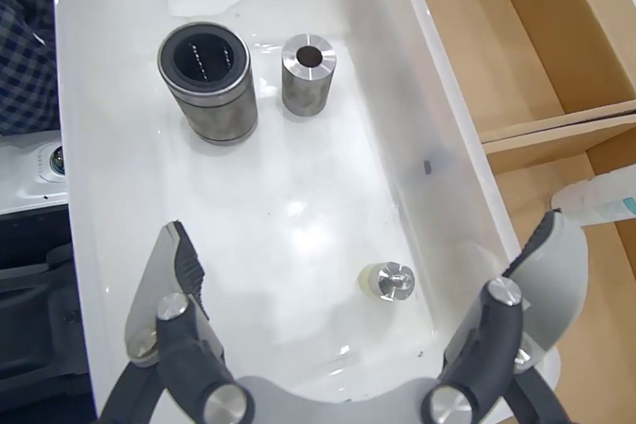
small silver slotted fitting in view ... yes
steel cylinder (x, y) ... 306,73
